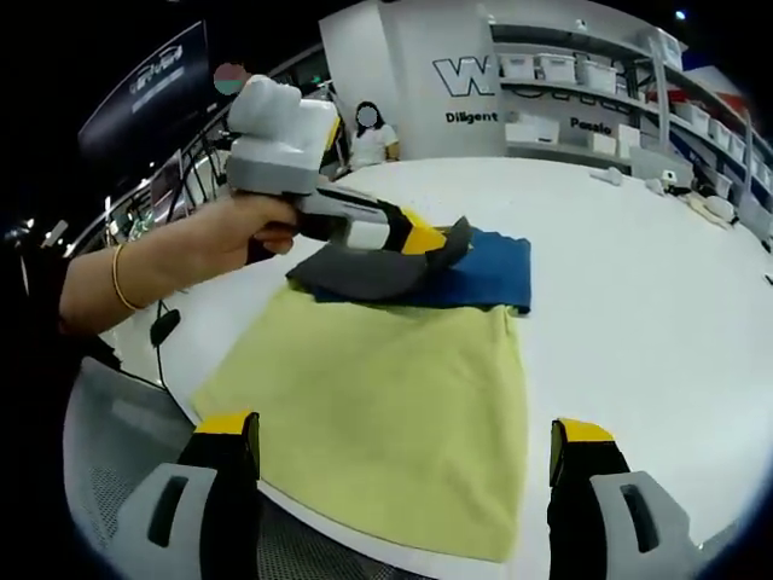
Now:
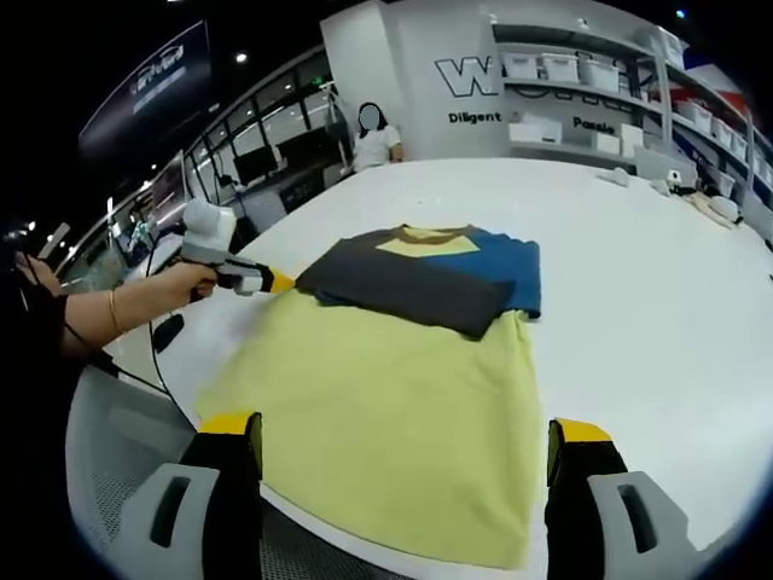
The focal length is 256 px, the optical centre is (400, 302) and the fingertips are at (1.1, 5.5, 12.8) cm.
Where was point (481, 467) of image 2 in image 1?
[468, 459]
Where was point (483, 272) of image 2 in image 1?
[473, 268]
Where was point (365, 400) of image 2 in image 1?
[356, 391]
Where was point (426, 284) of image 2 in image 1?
[417, 279]
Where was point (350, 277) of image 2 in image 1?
[344, 272]
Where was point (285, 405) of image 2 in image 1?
[280, 396]
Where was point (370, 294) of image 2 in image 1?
[362, 287]
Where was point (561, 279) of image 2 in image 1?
[551, 276]
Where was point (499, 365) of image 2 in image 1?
[486, 359]
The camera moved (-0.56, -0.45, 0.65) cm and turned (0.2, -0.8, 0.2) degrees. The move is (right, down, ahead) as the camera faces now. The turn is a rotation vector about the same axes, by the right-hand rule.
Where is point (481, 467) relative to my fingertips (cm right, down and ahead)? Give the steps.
Match in image 1: (468, 459)
Lens distortion: too large to triangulate
Depth by eye ≈ 14.8 cm
Right of the camera ≈ 5.7 cm
Down from the camera ≈ 11.7 cm
Offset = (right, down, depth) - fingertips = (5.7, 11.7, 14.8) - (1.1, 5.5, 12.8) = (4.6, 6.2, 2.0) cm
Is that point where the fingertips would close? no
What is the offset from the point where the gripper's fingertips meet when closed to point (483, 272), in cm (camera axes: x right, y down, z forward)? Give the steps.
Match in image 1: (473, 268)
Lens distortion: small
With the camera's turn undone = (473, 268) rotated by (-0.2, 0.8, -0.2) degrees = (477, 269)
Disparity in x = 477 - 483 = -6 px, too small to triangulate
Depth by eye ≈ 30.6 cm
Right of the camera ≈ 10.3 cm
Down from the camera ≈ -3.8 cm
Offset = (right, down, depth) - fingertips = (10.3, -3.8, 30.6) - (1.1, 5.5, 12.8) = (9.2, -9.3, 17.8) cm
Is that point where the fingertips would close? no
